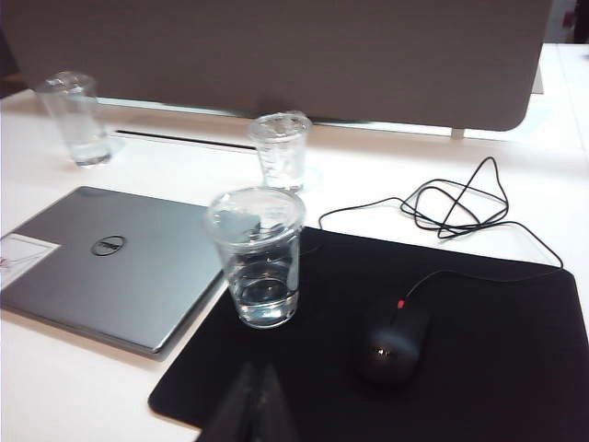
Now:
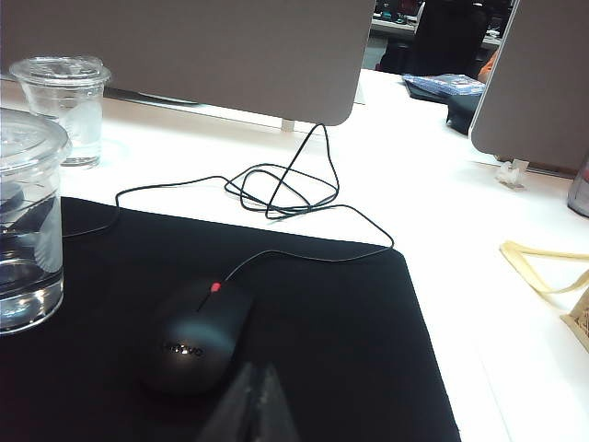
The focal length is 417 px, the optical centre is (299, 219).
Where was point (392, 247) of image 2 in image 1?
[562, 268]
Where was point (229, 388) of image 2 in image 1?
[415, 382]
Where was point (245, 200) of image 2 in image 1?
[418, 219]
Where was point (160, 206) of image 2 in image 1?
[352, 227]
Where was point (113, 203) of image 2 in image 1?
[317, 225]
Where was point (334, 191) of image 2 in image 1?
[504, 206]
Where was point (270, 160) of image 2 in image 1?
[440, 175]
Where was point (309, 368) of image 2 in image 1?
[478, 375]
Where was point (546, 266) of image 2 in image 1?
out of view
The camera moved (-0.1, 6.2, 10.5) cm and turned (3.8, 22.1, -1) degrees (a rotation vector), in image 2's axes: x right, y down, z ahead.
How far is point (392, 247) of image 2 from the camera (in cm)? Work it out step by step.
Same point in image 1: (562, 268)
Lens distortion: small
Without the rotation = (562, 268) rotated by (-3.8, -22.1, 1) degrees = (374, 290)
Disparity in y = 290 - 247 = 43 px
Pixels from centre = 290 - 219 = 71 px
Depth = (focal length * move down - pixels from centre * move ahead) / disparity = (417 * 6.2 - 71 * 10.5) / 43 = (2585.4 - 745.5) / 43 = 1839.9 / 43 = 42.8 cm
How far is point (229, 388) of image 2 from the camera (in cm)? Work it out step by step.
Same point in image 1: (415, 382)
Lens distortion: small
Without the rotation = (415, 382) rotated by (-3.8, -22.1, 1) degrees = (249, 410)
Disparity in y = 410 - 388 = 22 px
Pixels from centre = 410 - 219 = 191 px
Depth = (focal length * move down - pixels from centre * move ahead) / disparity = (417 * 6.2 - 191 * 10.5) / 22 = (2585.4 - 2005.5) / 22 = 579.9 / 22 = 26.4 cm
